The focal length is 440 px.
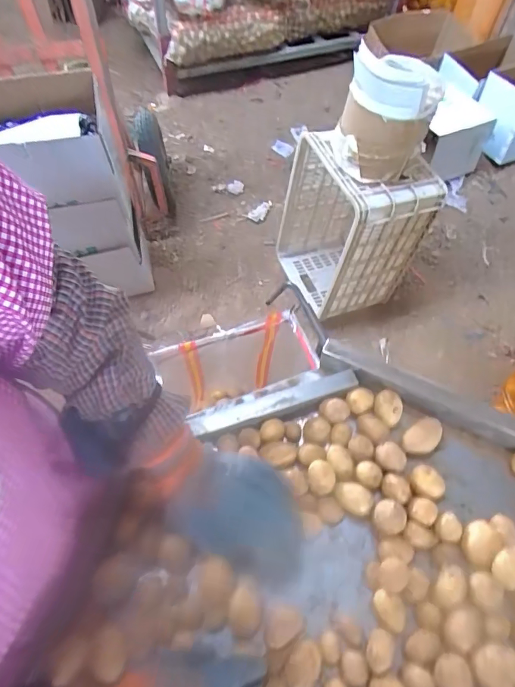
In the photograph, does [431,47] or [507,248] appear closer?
[507,248]

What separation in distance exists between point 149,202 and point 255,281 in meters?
0.514

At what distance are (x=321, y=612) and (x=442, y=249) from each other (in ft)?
4.922

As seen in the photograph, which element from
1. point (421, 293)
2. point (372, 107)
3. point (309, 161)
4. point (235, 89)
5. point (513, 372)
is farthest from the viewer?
point (235, 89)

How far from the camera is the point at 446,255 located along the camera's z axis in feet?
5.434

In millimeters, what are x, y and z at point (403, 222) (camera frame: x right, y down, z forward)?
(398, -330, 1184)

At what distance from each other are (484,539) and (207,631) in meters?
0.344

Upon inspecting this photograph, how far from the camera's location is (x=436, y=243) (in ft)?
5.512

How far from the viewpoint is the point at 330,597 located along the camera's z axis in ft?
1.718

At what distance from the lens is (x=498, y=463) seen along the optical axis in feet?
1.942

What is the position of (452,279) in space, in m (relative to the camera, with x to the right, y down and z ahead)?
(0.728, -0.239, 1.619)

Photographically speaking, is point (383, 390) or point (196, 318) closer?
point (383, 390)

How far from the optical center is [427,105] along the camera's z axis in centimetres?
100.8

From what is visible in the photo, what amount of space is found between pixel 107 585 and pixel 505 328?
1543mm

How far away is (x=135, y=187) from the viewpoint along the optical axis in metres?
1.538

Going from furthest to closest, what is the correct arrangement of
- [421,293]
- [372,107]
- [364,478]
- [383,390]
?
[421,293] → [372,107] → [383,390] → [364,478]

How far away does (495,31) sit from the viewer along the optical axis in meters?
2.077

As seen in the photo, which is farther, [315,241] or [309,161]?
[315,241]

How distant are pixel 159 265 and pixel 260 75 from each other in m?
1.113

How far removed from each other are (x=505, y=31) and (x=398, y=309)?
5.303 feet

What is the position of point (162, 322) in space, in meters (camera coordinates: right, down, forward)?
(-0.339, -0.074, 1.558)

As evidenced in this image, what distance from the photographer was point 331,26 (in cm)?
200.7

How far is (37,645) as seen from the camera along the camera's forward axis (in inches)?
17.79
